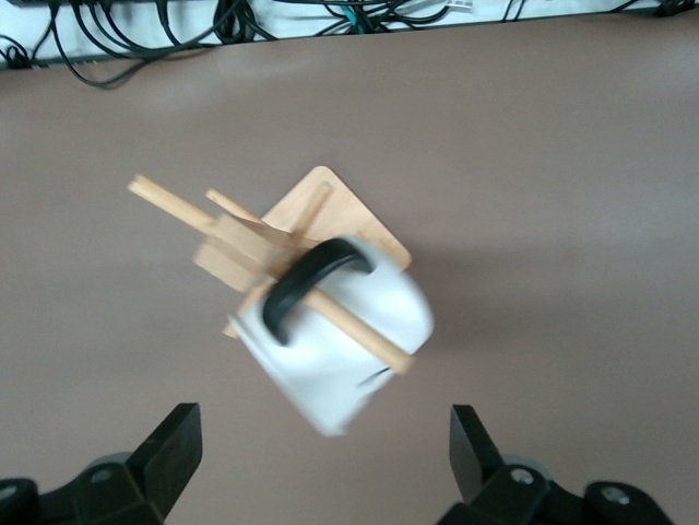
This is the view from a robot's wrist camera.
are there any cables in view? yes, there are
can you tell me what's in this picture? a wooden object made of rods and blocks sits with a white or clear piece that has a black curved handle on a plain brownish surface, with black gripper fingers at the bottom and cables along the top.
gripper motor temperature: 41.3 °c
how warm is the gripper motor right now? 41.3 °c
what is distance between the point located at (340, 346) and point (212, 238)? 3.6 inches
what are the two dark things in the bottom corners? they're the black fingers of a gripper.
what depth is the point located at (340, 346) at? 9.0 inches
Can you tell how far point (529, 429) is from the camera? 20.2 inches
